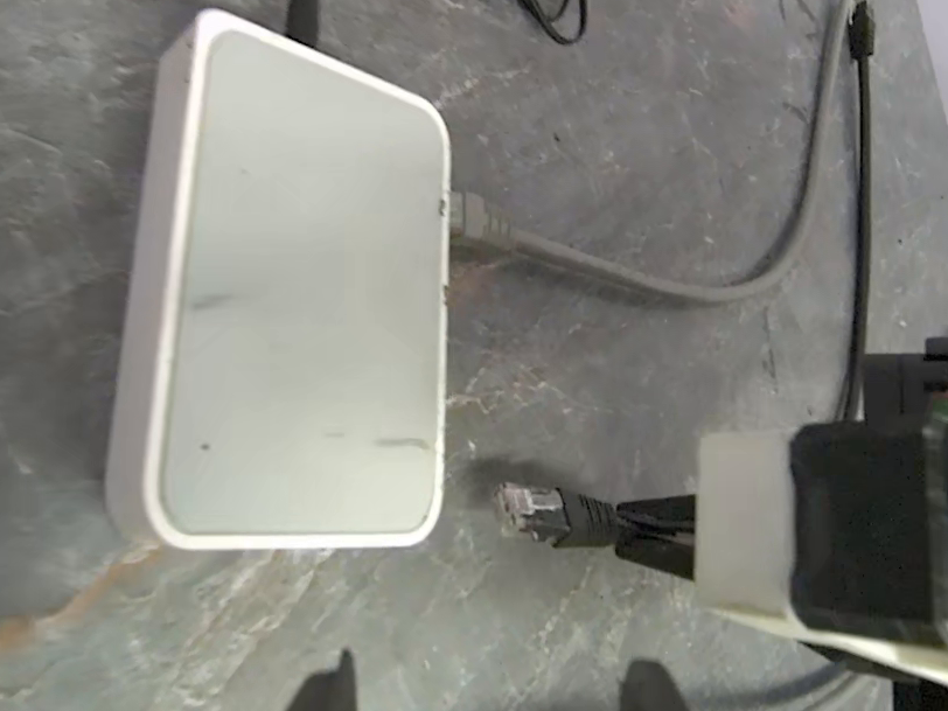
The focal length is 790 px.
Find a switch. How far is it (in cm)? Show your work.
Pixel: (306, 294)
Edges: (265, 549), (328, 57)
Span in pixels = √((328 − 265)² + (549 − 57)²) = 496 px
Actual span ≈ 10.3 cm
Depth = focal length × actual span ÷ span in pixels = 790 × 10.3 ÷ 496 = 16.4 cm
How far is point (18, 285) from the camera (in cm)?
15.5
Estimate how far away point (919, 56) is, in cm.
57.9
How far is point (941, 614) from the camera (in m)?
0.114
